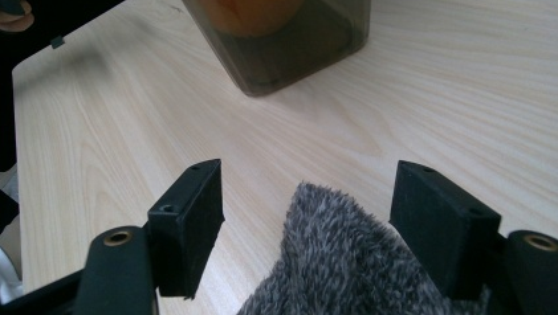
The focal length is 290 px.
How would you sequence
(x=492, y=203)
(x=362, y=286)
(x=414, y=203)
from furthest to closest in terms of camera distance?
1. (x=492, y=203)
2. (x=362, y=286)
3. (x=414, y=203)

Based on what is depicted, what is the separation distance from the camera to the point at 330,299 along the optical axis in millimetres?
121

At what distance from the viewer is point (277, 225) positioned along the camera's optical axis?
0.566 feet

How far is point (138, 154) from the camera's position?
25.2 centimetres

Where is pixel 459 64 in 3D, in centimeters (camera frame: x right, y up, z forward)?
(13.1, 6.8, 20.7)

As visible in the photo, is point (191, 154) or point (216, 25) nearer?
point (216, 25)

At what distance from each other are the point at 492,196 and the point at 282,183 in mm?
116

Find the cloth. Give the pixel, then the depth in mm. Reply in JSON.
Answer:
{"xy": [343, 264], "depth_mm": 126}

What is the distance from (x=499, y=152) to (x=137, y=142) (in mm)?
274

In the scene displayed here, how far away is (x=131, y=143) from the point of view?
263mm

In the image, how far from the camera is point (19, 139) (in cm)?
33.1

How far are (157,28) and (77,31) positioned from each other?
0.216m

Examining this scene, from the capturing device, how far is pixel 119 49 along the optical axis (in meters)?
0.405

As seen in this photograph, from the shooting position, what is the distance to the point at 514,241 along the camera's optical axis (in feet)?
0.210

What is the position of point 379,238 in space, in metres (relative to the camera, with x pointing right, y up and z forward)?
(0.046, -0.037, 0.130)

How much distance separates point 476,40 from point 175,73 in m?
0.283

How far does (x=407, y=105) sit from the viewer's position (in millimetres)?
198

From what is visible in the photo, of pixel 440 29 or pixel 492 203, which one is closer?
pixel 492 203
